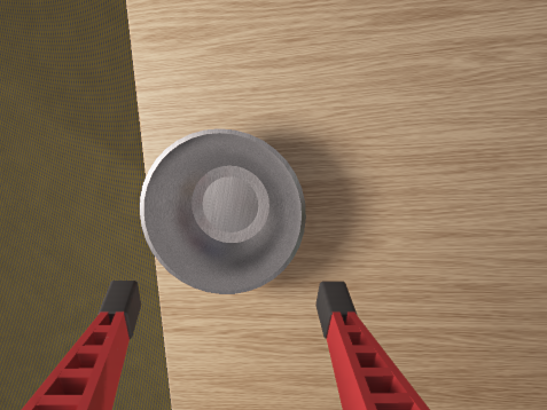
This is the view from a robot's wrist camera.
Ignoring sideways offset, the spot at pixel <514, 182> is ahead of the fingertips along the approach axis by 13.5 cm.
Distance from the claw tips to the bowl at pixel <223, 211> is estimated at 16.8 cm.
From the end effector fingertips to the spot at pixel <242, 255> it is 16.0 cm.
The depth of the spot at pixel <414, 55> is 26.5 cm.
Relative to my fingers, the spot at pixel <414, 55> is on my right.
